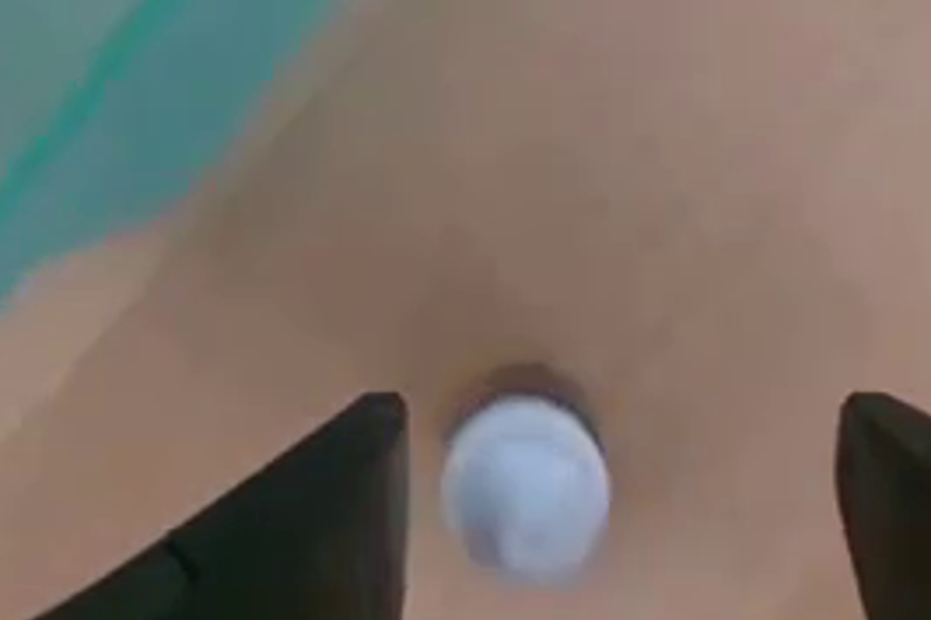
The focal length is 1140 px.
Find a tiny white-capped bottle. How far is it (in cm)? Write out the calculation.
Location: (523, 478)
Edges: (526, 390), (526, 583)
Apparent size = 583 - 390 = 193 px
Actual size ≈ 2.1 cm
Depth = focal length * actual size / apparent size = 1140 * 2.1 / 193 = 12.4 cm
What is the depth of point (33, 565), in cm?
16.1
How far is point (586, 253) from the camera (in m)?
0.156
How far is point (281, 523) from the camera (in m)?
0.075
